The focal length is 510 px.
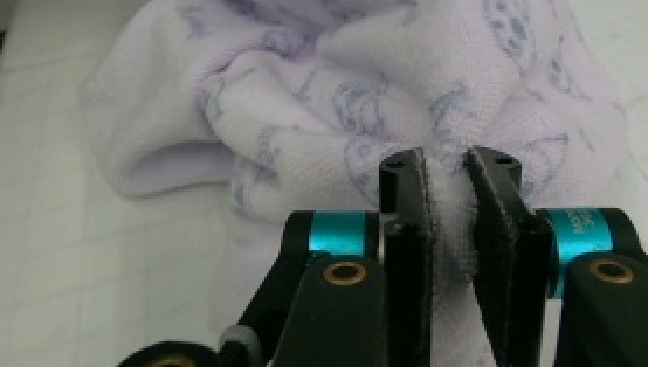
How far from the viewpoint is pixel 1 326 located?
0.195 meters

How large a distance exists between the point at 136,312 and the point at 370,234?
5.24 inches

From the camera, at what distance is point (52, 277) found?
0.668 ft

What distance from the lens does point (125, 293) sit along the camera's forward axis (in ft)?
0.638

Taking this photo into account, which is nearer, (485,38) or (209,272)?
(485,38)

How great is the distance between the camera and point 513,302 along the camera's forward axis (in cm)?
7.8

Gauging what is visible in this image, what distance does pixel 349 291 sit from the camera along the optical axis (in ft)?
0.218

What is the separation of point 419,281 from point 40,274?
0.176m

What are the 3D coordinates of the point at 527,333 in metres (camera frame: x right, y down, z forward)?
(0.033, 0.024, 0.078)

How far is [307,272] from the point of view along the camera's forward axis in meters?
0.070

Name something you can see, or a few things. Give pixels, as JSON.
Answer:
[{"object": "towel", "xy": [366, 68]}]

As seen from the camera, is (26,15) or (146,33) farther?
(26,15)

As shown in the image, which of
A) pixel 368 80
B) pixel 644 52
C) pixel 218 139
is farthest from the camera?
pixel 644 52

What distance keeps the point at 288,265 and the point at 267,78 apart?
10.8cm

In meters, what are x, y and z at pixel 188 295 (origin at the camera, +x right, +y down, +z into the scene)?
(-0.047, 0.040, 0.189)

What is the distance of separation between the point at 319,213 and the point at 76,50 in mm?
247

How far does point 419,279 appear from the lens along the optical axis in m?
0.078

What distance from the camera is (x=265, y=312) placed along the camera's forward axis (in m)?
0.073
